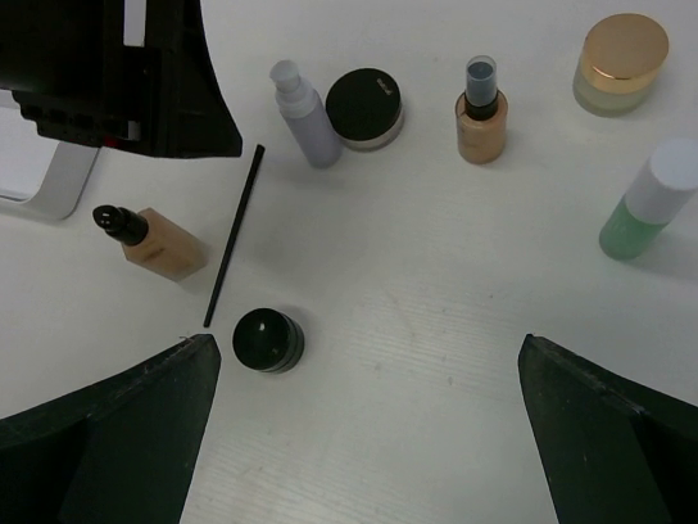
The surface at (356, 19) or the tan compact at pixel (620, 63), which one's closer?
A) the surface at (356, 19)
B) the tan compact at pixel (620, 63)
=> B
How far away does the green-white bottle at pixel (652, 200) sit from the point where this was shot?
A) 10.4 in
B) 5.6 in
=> A
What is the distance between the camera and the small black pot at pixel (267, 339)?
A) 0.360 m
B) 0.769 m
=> A
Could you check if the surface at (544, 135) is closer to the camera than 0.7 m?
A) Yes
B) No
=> A
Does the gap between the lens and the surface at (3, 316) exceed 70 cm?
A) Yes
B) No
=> B
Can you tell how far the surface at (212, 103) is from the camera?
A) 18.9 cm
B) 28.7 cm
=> B
